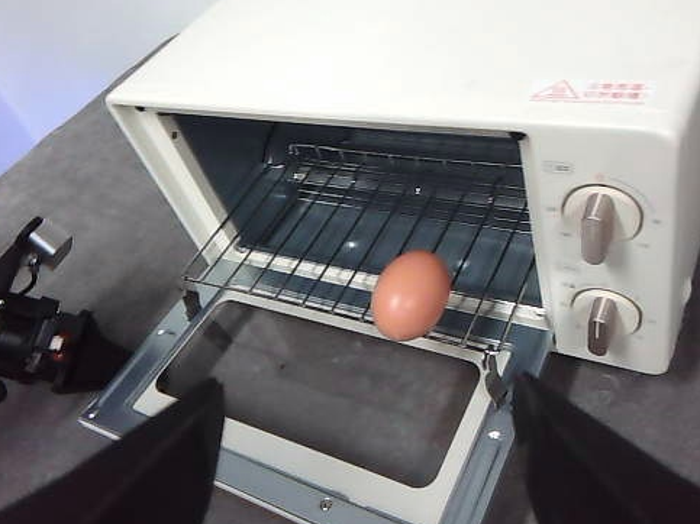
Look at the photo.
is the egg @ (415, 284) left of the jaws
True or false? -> false
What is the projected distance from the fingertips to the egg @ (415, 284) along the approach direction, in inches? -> Roughly 9.3 inches ahead of the tips.
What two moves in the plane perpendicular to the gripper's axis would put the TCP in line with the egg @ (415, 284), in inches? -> Go 1.1 inches to the right and 3.4 inches down.
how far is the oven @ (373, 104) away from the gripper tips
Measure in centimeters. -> Something like 24.1 centimeters.
